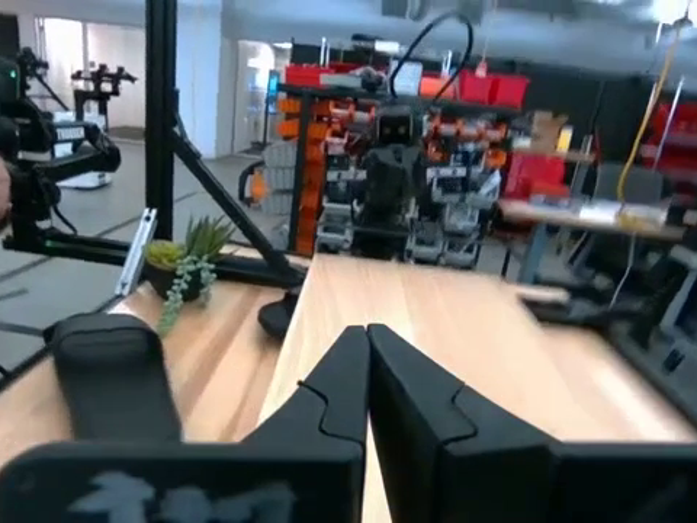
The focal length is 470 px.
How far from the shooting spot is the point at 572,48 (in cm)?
438.9

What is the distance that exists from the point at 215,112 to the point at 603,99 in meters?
3.527

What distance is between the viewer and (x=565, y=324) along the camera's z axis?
2.551 ft

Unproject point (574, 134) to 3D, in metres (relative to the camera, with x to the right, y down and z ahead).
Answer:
(1.918, -1.084, 4.104)

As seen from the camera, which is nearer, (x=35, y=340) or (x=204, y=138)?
(x=35, y=340)

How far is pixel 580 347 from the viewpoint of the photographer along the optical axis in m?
0.704

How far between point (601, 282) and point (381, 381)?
9.773ft

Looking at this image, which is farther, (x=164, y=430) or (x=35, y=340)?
(x=35, y=340)

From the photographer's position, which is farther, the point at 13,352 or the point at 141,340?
the point at 13,352

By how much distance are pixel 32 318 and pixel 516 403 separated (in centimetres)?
245.8

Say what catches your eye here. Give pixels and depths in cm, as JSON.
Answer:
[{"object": "slide strap", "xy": [113, 379], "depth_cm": 42.4}]

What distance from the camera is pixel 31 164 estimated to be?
70.8 cm

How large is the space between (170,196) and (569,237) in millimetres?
2837

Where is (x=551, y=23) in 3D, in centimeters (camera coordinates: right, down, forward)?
(183.6, -216.2, 436.0)

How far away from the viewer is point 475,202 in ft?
7.210

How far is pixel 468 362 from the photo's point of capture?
30.9cm

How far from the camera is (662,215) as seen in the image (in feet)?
8.228

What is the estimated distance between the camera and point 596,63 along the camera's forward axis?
14.423 ft
